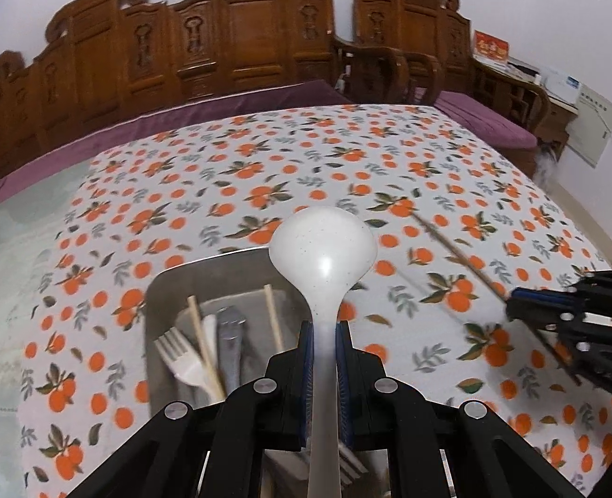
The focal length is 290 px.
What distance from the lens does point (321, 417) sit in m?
0.108

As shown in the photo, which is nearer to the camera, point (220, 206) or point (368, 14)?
point (220, 206)

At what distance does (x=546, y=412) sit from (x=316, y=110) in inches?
25.85

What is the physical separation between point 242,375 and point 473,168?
488mm

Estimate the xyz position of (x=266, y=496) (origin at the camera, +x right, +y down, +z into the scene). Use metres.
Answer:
(-0.030, 0.162, 0.137)

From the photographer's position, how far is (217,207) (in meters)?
0.353

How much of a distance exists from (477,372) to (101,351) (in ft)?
1.148

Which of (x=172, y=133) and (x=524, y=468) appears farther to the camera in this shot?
(x=172, y=133)

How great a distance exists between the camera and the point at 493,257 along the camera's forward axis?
297mm

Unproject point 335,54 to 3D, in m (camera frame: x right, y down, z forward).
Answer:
(0.110, -0.835, 1.032)

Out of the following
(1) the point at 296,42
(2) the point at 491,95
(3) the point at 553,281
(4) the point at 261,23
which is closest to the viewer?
(3) the point at 553,281

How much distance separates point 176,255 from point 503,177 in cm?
54.4

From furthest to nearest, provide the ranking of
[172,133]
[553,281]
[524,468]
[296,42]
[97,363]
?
1. [296,42]
2. [172,133]
3. [553,281]
4. [97,363]
5. [524,468]

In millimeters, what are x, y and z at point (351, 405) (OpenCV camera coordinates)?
(12, 44, 73)

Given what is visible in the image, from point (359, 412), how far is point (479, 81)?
1.701 meters

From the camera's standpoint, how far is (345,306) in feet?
0.840

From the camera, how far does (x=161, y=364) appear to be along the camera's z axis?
186 mm

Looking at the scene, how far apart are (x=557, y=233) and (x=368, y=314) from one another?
36.7cm

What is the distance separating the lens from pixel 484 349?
21.9 cm

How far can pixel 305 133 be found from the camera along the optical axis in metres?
0.503

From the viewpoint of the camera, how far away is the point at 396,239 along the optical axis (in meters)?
0.315

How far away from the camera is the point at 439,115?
631mm
